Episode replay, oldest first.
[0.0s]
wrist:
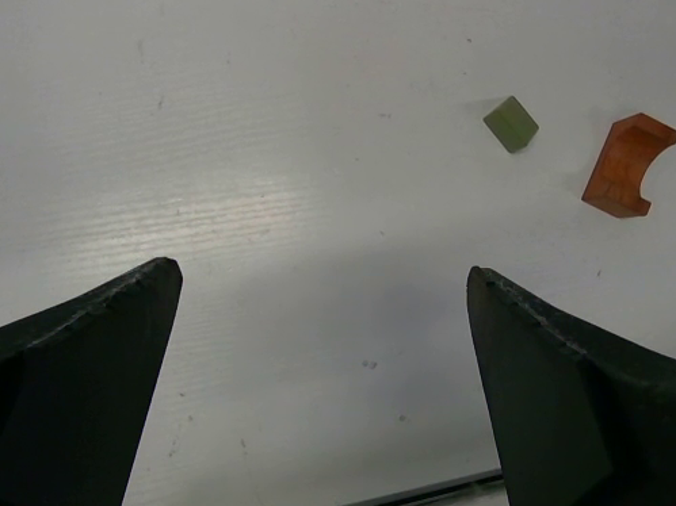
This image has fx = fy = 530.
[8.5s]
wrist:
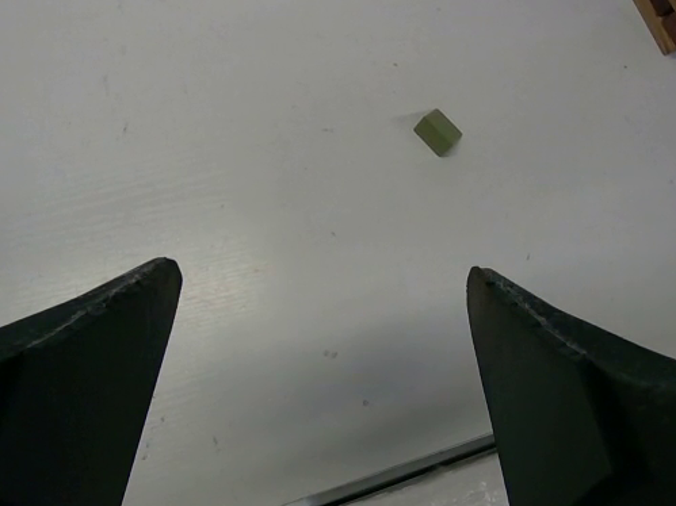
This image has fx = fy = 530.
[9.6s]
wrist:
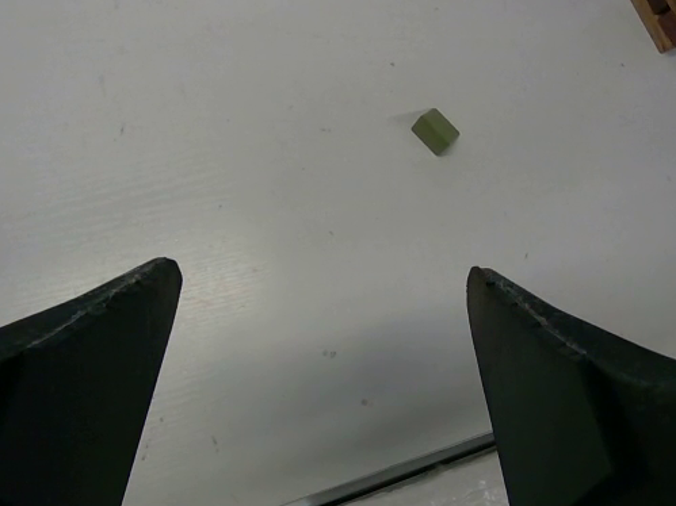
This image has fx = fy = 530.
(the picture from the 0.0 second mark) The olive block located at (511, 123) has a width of 3.3 cm.
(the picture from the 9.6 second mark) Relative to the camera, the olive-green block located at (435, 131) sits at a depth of 39.8 cm.
